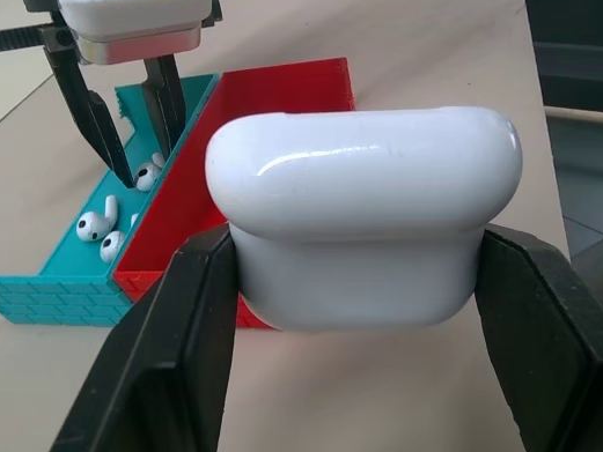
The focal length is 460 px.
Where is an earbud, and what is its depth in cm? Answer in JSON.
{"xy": [93, 227], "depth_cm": 21.2}
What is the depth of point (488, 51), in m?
0.268
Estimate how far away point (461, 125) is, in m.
0.075
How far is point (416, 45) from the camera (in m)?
0.289
